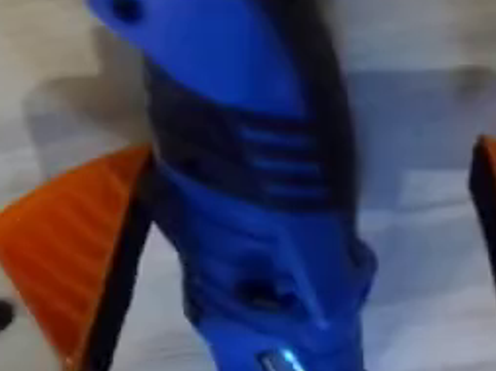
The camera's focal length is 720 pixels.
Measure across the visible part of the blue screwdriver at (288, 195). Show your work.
Real size ≈ 5.7 cm
Edges: (165, 232), (355, 175)
Size in pixels = √((355 − 165)² + (232 − 175)²) = 198 px
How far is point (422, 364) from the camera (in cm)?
28.7
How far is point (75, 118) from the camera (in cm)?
20.6
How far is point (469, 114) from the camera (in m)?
0.215
